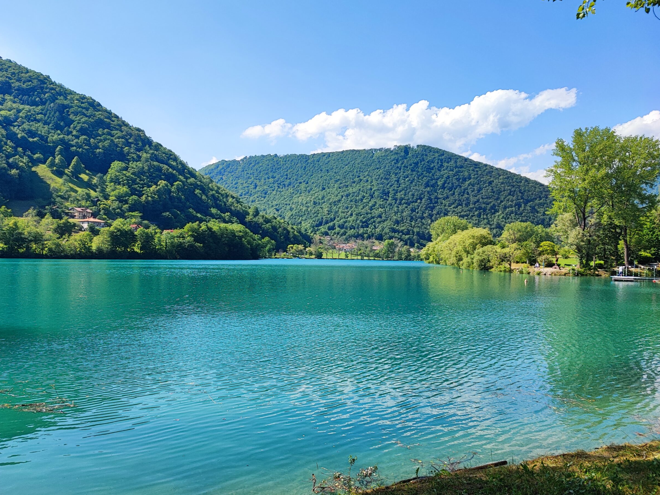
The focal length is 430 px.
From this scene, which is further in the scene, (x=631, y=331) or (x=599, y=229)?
(x=599, y=229)

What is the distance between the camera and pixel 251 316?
984 inches

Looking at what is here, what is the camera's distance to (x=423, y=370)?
14317 millimetres

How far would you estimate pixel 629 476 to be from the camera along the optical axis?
5.73 meters

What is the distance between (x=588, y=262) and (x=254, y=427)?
72.9 meters

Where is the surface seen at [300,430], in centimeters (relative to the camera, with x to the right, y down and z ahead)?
(-62, 389, 913)

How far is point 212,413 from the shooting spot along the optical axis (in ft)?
32.9

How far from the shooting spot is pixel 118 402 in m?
10.6

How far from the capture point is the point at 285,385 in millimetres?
12366

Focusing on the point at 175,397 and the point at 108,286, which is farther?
the point at 108,286

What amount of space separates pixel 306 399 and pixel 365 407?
5.16 feet

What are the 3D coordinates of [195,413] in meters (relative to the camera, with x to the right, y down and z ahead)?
(-3.16, 3.88, 10.03)

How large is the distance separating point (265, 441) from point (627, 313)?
94.2 ft

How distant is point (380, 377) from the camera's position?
13.5 m

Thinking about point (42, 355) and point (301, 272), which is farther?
point (301, 272)

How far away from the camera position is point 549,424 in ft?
31.9

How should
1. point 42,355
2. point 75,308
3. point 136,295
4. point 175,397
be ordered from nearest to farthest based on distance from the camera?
point 175,397 < point 42,355 < point 75,308 < point 136,295

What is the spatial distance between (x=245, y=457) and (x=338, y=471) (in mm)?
1759

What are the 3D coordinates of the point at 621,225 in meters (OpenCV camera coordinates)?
(44.09, -3.36, 65.46)

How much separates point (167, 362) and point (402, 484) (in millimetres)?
10815

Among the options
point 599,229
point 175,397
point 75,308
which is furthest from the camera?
point 599,229

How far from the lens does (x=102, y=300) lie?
29381 millimetres

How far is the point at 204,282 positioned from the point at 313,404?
38741mm
